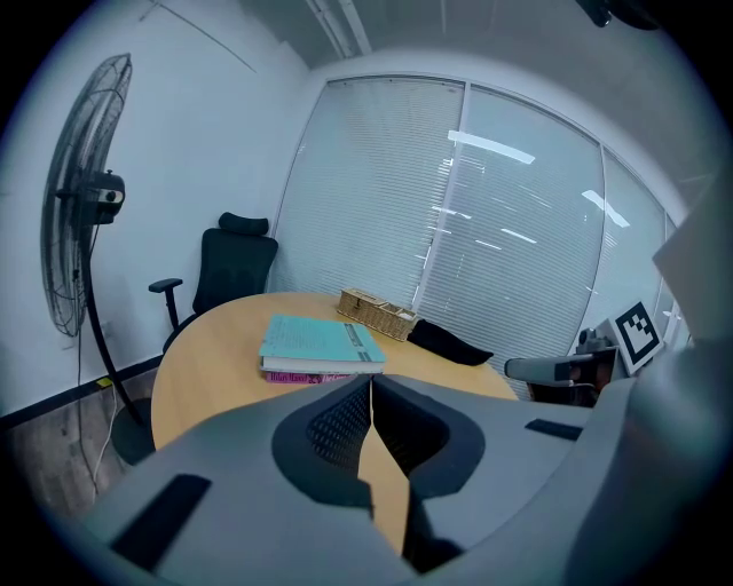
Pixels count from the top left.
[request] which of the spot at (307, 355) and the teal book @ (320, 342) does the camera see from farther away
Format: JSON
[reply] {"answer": "teal book @ (320, 342)"}
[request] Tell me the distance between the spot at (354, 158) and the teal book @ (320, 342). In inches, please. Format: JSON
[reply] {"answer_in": 42.6}
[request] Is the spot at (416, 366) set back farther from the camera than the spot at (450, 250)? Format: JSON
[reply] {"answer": false}
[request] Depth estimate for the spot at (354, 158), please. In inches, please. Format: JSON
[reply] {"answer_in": 35.4}
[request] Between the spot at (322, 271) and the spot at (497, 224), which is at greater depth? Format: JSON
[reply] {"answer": "spot at (322, 271)"}
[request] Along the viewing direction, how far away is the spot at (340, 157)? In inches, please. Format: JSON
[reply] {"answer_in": 36.3}
